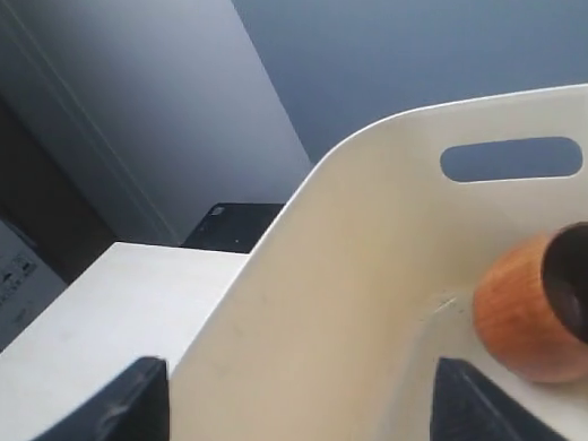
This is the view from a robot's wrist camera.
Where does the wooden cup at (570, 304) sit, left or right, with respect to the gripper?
Looks like right.
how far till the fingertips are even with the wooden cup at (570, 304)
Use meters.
Around 0.184 m forward.
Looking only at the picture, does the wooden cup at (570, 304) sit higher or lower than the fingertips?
In the picture, the wooden cup at (570, 304) appears higher than the fingertips.
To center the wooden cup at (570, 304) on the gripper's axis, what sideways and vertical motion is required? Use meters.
It's 0.153 m right and 0.069 m down in the gripper's frame.
